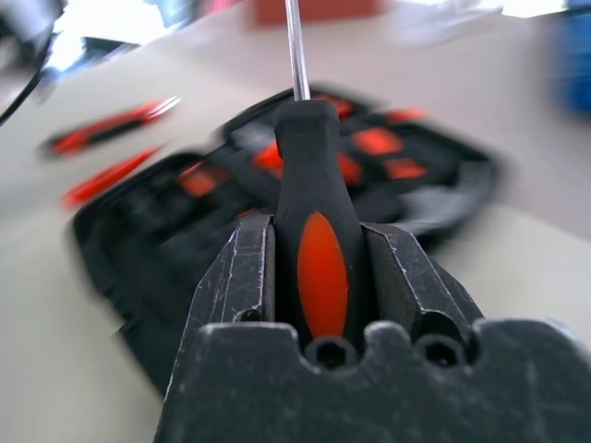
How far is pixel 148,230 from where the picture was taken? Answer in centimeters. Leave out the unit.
30.6
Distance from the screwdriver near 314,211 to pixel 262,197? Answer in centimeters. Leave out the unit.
21.3
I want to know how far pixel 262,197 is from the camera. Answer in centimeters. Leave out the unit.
29.4
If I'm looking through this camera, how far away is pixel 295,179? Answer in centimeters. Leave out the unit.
9.1
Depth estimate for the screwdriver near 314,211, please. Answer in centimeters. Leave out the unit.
8.4
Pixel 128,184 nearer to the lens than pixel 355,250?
No
